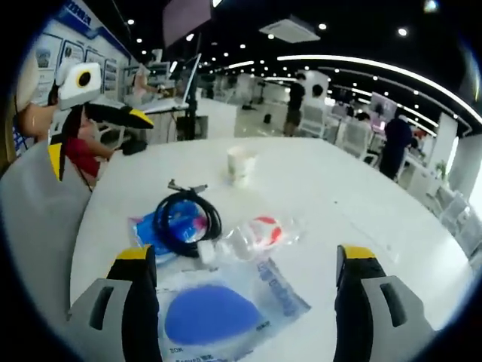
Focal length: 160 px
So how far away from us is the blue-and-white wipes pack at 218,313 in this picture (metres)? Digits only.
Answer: 0.131
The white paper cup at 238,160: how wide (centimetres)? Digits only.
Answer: 5.8
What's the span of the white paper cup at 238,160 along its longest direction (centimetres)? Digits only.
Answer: 9.5
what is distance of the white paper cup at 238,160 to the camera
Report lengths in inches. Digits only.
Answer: 13.2
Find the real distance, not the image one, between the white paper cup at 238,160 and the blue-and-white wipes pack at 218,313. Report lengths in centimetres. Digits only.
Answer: 28.1
